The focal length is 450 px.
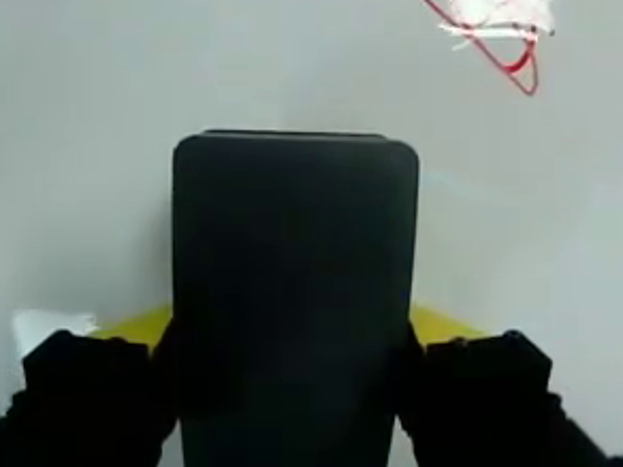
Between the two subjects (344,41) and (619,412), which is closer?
(344,41)

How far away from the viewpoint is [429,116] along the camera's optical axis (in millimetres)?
132

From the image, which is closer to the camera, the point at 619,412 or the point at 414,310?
the point at 414,310

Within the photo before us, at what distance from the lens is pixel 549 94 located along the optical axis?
13.0cm

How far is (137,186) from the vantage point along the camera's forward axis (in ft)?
0.45

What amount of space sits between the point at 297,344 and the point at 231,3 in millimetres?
103

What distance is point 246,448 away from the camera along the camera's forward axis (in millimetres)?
96

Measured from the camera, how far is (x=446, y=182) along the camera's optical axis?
0.14 metres

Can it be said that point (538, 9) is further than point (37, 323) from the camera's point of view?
No

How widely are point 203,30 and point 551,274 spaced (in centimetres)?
14.3

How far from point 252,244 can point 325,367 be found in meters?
0.03

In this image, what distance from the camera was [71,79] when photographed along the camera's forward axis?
0.13 meters

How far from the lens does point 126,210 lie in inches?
5.43

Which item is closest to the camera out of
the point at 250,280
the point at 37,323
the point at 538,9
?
the point at 250,280

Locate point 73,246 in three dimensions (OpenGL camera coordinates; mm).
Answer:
(-81, -7, -140)

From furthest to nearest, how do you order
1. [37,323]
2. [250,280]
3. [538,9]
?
[37,323] > [538,9] > [250,280]

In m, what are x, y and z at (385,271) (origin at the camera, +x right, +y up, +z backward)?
(0.015, -0.008, -0.091)

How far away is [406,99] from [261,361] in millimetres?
87

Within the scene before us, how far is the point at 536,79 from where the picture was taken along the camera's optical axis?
13.0cm

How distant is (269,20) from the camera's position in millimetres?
127

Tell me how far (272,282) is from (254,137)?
29 mm

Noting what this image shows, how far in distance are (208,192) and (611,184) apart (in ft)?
0.45

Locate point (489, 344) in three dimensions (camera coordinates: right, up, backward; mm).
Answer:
(36, -24, -86)
